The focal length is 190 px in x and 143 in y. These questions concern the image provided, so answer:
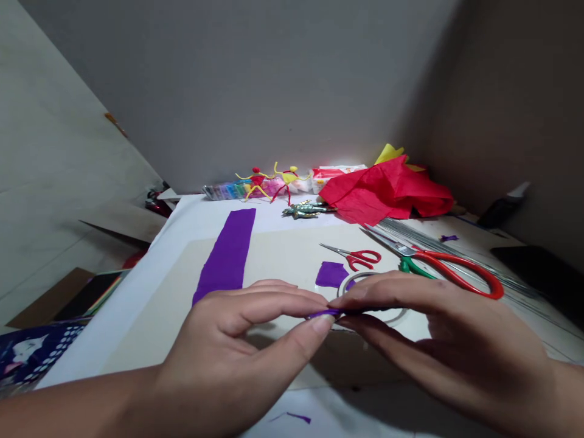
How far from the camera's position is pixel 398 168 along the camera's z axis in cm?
39.5

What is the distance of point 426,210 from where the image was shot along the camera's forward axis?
352 millimetres

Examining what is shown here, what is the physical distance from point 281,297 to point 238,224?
1.120ft

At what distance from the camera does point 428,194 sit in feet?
1.175

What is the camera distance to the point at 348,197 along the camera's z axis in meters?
0.443

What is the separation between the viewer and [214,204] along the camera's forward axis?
1.834 feet

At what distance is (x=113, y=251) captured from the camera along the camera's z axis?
1317mm

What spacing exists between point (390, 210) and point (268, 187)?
33.3 centimetres

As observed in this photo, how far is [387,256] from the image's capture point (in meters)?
0.375

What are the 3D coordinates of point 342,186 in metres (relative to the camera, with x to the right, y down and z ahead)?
(0.123, -0.105, 0.453)

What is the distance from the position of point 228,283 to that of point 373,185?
39.6 cm

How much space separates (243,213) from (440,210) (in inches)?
17.10

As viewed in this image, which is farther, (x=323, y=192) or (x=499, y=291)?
(x=323, y=192)

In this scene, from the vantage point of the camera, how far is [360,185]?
1.452 feet

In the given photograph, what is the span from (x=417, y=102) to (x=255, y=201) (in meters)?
0.534

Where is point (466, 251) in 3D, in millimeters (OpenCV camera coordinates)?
(283, 71, 287)

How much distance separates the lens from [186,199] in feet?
2.061

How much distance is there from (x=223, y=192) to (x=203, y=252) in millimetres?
274

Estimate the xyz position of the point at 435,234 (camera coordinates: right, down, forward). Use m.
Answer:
(0.261, 0.038, 0.326)
